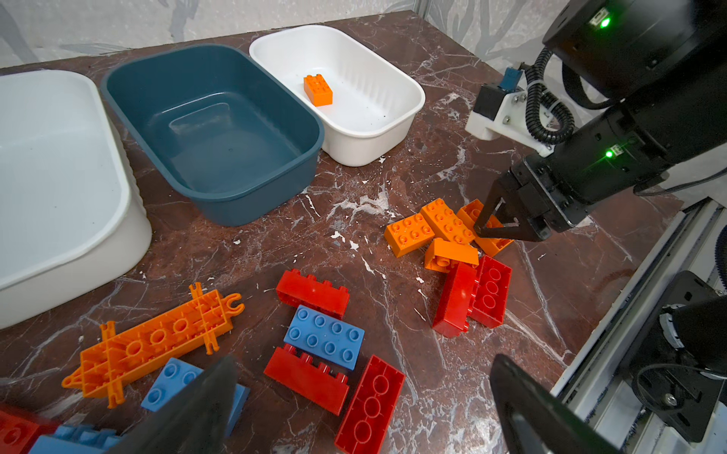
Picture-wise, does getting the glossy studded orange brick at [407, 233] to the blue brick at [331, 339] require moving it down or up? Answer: Down
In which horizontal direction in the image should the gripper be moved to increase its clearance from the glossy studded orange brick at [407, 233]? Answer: Left
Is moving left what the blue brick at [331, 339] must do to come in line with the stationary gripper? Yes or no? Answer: No
